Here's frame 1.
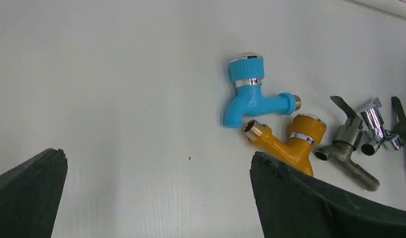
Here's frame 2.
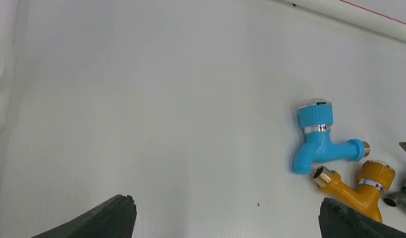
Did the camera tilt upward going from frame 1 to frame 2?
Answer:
yes
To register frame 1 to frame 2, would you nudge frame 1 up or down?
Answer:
down
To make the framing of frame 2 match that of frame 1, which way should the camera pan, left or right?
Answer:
right
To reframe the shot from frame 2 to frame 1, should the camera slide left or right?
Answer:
right
